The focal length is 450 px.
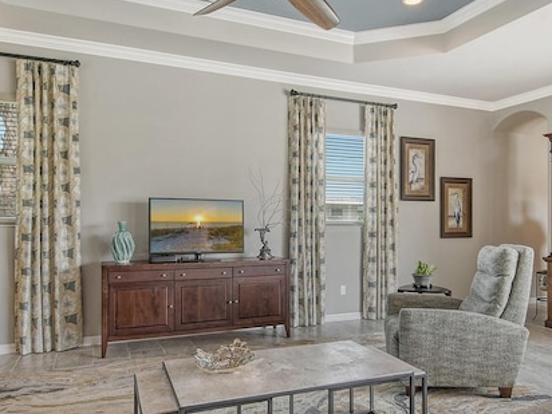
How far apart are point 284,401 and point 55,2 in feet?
12.0

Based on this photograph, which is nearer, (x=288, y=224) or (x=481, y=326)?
(x=481, y=326)

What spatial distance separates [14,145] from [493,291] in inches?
171

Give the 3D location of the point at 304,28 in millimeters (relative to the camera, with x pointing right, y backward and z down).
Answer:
(301, -4653, -1813)

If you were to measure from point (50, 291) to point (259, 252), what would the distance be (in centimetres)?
210

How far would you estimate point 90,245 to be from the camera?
4.54 metres

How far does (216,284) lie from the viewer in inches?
176

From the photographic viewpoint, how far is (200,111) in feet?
16.3

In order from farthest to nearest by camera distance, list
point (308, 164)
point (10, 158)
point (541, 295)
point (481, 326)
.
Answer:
point (541, 295)
point (308, 164)
point (10, 158)
point (481, 326)

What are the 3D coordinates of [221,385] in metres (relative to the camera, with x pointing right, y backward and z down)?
(-0.25, -2.10, 0.83)

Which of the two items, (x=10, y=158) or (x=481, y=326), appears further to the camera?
(x=10, y=158)

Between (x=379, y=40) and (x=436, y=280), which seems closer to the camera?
(x=379, y=40)

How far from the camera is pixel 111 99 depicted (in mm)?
4635

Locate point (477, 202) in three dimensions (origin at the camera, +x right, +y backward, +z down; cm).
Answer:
(289, -637, -6)

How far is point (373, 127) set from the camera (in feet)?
18.6

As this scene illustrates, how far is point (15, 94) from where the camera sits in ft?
14.2

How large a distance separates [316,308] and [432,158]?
2582mm

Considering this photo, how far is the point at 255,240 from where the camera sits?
5.15 m

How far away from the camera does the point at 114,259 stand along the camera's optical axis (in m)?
4.40

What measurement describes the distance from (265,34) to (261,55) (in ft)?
0.79

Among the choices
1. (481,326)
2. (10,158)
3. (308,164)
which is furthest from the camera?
(308,164)

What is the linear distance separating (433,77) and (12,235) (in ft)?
15.6

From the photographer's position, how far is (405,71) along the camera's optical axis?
5.12 meters
